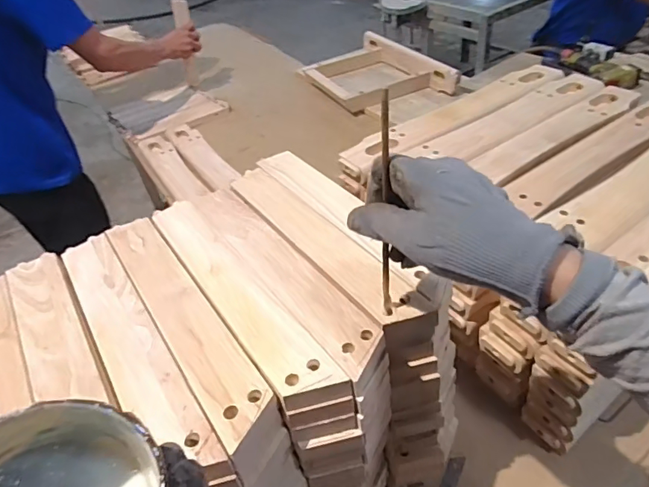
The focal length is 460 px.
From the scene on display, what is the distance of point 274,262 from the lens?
0.430 meters

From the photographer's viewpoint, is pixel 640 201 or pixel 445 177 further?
pixel 640 201

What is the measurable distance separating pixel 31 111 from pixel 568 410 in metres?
1.235

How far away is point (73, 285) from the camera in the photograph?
43.7 cm

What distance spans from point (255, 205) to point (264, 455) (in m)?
0.252

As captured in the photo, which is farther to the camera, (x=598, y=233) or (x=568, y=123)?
(x=568, y=123)

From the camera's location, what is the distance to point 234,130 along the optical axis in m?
1.290

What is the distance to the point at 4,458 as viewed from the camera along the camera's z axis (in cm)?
21.3

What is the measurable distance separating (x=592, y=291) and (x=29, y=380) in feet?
1.258

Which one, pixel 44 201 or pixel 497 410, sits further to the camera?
pixel 44 201

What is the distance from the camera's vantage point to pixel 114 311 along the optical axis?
16.09 inches

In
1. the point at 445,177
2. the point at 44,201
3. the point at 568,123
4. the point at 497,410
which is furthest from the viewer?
the point at 44,201

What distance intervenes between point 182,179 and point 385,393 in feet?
2.746

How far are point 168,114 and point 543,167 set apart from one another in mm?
1114

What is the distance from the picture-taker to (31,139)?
1157 millimetres

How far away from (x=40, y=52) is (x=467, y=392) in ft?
3.738

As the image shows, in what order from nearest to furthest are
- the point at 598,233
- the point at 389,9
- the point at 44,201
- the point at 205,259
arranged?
the point at 205,259 < the point at 598,233 < the point at 44,201 < the point at 389,9

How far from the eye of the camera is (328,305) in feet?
1.261

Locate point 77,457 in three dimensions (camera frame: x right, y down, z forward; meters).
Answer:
(-0.111, 0.096, 0.225)

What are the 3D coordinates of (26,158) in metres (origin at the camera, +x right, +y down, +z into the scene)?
(-0.721, -0.209, 1.173)

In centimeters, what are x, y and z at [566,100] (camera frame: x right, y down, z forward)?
(40.5, -23.9, 73.5)

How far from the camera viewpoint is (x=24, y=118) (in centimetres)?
113.1

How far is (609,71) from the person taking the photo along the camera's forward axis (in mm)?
960
